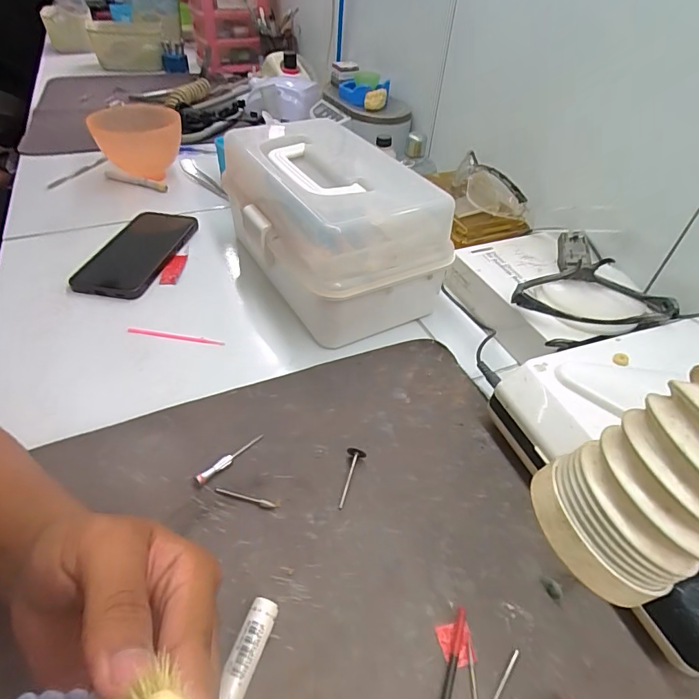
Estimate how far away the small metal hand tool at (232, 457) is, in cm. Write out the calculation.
Edge pixels: (195, 483), (263, 435)
True span across the view ≈ 6.2 cm
Span in the image = √((263 − 195)² + (483 − 435)²) = 83 px
Focal length ≈ 440 px
Distance = focal length × true span / span in the image = 440 × 6.2 / 83 = 32.9 cm
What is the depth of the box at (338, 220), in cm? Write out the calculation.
Edge pixels: (231, 211), (454, 211)
True span across the view ≈ 23.7 cm
Span in the image = 454 − 231 = 223 px
Distance = focal length × true span / span in the image = 440 × 23.7 / 223 = 46.8 cm
